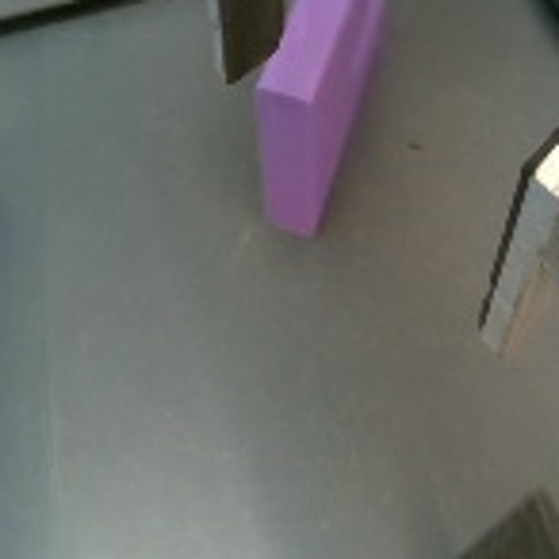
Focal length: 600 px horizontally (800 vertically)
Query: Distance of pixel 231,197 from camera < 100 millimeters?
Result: No
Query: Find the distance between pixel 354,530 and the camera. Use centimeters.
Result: 18.2 centimeters
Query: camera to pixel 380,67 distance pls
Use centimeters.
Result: 28.0 centimeters
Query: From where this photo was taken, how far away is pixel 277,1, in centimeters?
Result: 15.3 centimeters
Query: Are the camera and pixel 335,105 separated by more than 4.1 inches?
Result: Yes
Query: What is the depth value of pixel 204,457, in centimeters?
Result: 19.7 centimeters
